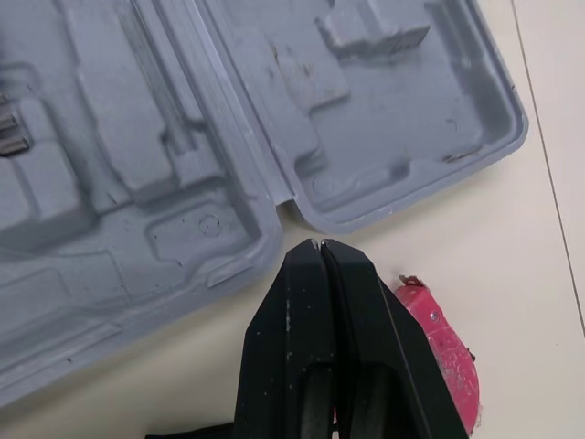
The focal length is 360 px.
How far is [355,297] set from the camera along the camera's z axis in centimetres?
6.7

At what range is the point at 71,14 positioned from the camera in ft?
0.382

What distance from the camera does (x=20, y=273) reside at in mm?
105

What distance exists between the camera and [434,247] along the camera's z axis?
0.500ft

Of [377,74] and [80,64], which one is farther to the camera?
[377,74]

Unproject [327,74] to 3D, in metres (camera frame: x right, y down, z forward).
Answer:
(0.014, -0.060, 0.147)

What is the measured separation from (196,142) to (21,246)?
6.1 cm

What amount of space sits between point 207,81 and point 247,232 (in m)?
0.052

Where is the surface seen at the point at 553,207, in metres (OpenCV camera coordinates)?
(0.131, -0.006, 0.178)

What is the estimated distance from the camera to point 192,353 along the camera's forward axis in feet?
0.386

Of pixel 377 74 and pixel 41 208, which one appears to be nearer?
pixel 41 208

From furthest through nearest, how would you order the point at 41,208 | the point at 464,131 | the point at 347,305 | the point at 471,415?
the point at 464,131, the point at 471,415, the point at 41,208, the point at 347,305

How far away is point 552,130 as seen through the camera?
0.604ft

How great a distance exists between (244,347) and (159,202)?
0.072 m

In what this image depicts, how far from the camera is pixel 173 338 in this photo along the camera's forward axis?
11.6cm

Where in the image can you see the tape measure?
(442, 353)

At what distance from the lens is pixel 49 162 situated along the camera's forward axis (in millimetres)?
109

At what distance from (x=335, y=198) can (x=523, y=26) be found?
14.7 cm
